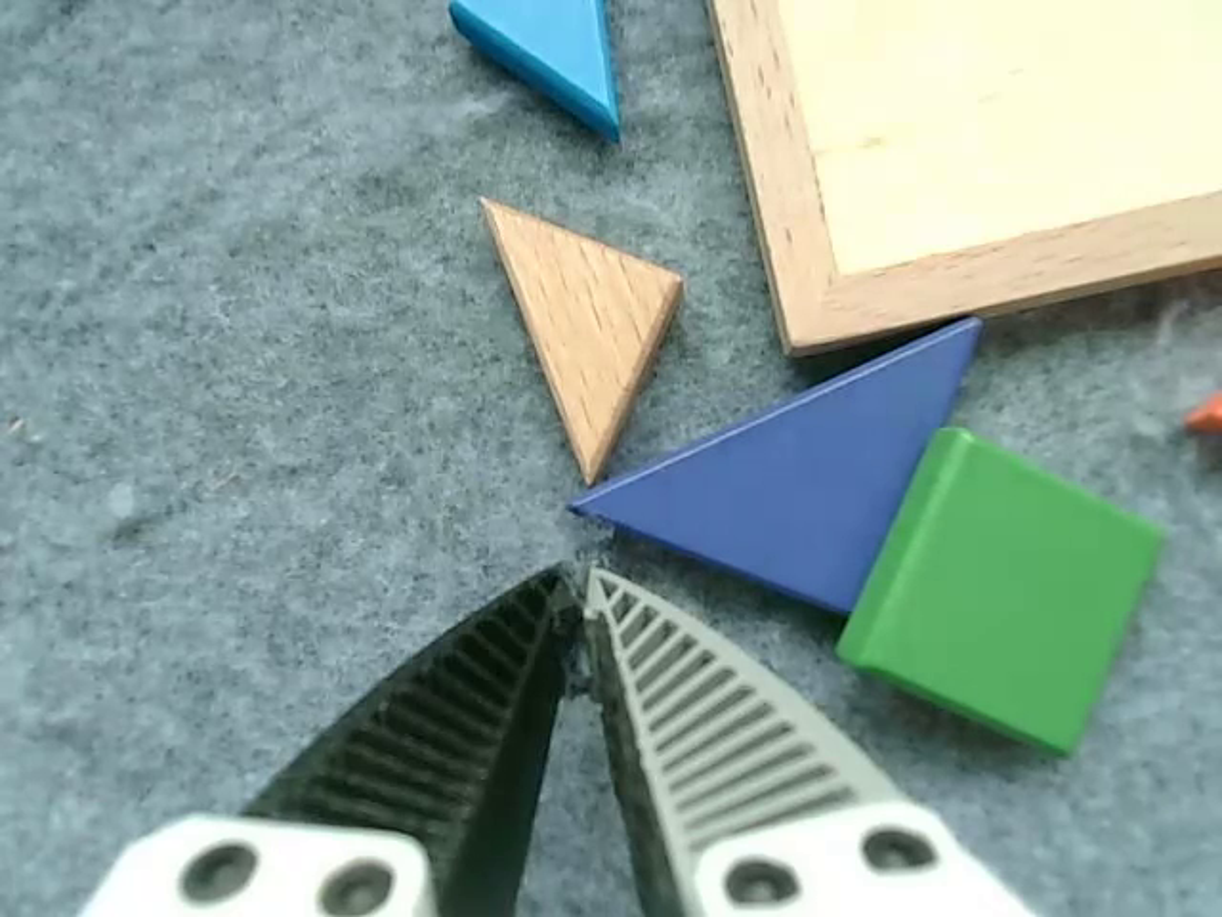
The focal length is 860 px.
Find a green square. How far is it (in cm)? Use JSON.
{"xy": [1007, 577], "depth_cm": 11.8}
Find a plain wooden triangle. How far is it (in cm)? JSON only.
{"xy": [596, 304], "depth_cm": 13.2}
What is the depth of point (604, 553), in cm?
13.7
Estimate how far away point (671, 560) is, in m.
0.136
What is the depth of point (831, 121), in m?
0.136
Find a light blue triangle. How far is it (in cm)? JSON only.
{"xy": [548, 42], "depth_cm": 13.6}
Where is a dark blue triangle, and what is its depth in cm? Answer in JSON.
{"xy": [787, 497], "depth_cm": 12.6}
